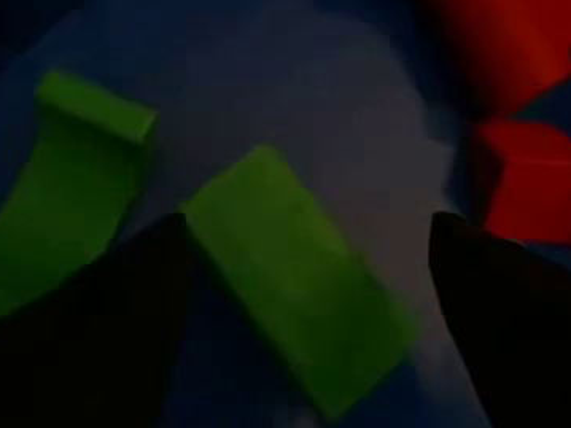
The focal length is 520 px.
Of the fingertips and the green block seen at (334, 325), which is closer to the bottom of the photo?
the green block seen at (334, 325)
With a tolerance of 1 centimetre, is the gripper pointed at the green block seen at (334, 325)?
no
